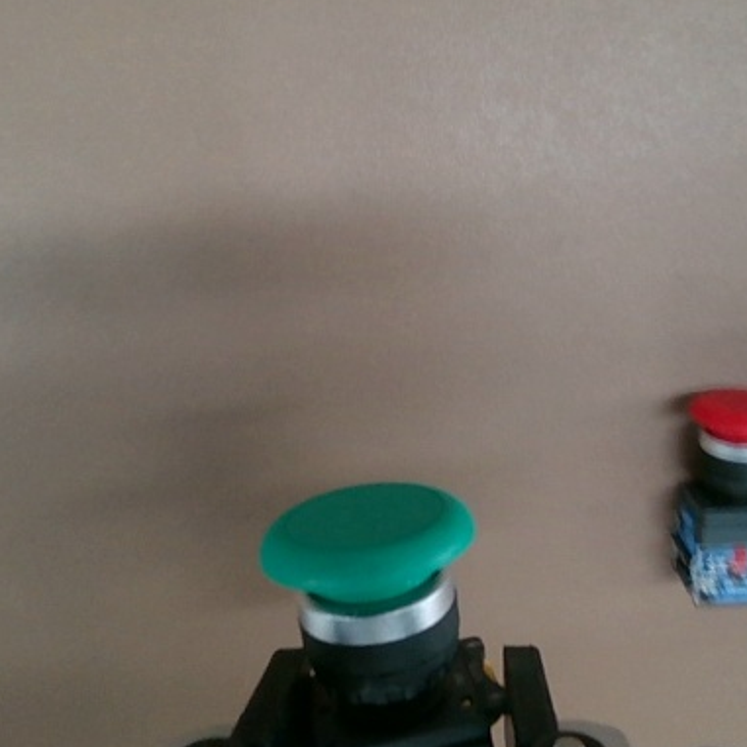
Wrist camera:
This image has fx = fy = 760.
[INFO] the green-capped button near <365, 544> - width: 1.4 inches
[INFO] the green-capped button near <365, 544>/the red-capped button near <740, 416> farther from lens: The red-capped button
